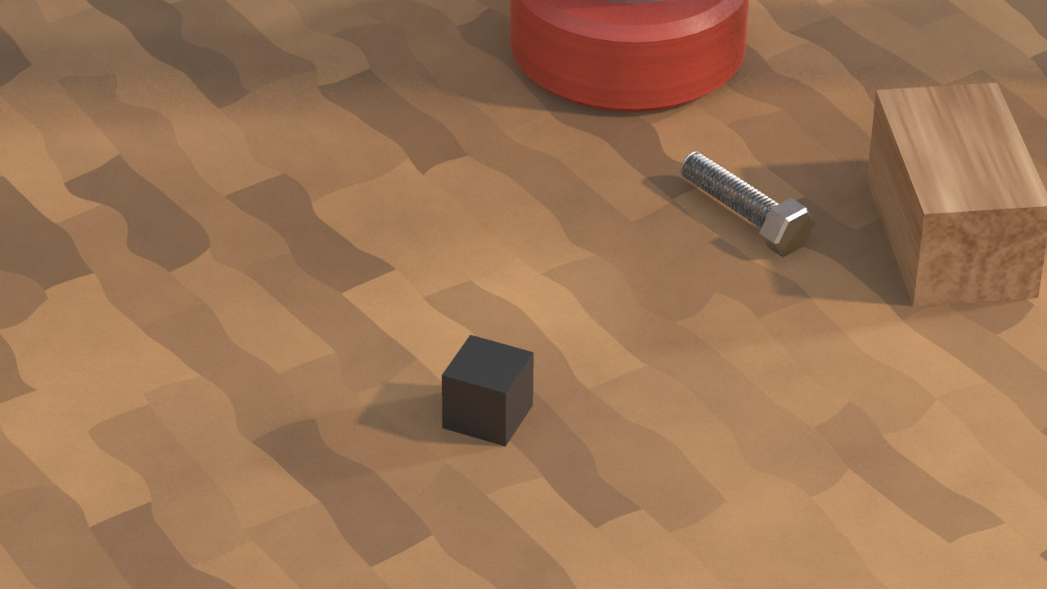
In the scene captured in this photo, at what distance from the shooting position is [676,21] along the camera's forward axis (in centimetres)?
94.0

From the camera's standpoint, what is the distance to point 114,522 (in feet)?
2.613

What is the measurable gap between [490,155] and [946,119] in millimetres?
153

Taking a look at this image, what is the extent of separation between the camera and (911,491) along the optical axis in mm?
810

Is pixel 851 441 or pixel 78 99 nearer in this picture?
pixel 851 441

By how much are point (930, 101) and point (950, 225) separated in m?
0.060

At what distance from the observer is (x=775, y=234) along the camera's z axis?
0.889m

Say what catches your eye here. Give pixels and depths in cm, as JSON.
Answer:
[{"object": "bolt", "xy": [752, 204], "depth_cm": 90.0}]

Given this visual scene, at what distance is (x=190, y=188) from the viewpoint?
92.3cm

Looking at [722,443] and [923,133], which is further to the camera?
[923,133]

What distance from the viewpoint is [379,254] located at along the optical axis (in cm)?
89.5

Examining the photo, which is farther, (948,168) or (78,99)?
(78,99)

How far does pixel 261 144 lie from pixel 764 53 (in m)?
0.182

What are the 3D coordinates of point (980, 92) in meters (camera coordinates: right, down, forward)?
(0.148, -0.065, 0.907)

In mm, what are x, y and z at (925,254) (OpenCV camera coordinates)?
(124, -12, 864)

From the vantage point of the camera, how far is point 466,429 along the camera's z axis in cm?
82.6

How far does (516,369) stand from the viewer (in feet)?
2.688

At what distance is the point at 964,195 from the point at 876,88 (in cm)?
11.8
